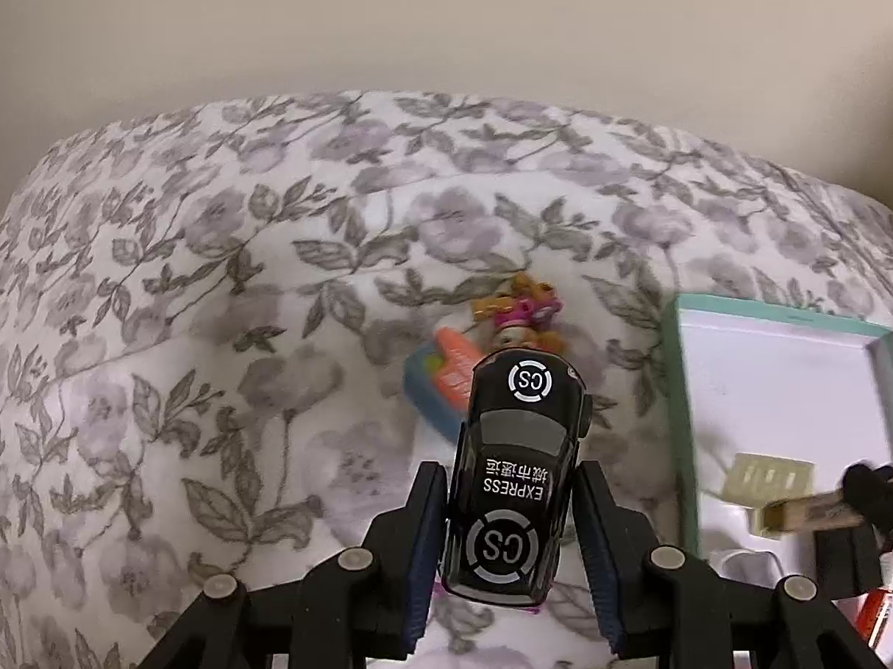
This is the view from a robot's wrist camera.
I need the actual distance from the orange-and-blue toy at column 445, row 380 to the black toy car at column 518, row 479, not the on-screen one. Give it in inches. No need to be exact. It's about 5 in.
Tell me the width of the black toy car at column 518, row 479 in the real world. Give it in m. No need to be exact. Probably around 0.03 m.
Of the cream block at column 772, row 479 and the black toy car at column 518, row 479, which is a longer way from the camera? Looks like the cream block.
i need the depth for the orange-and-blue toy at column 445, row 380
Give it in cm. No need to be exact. Looks like 21 cm.
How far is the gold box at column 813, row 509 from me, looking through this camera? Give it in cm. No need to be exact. The camera is 14 cm from the gold box at column 813, row 509.
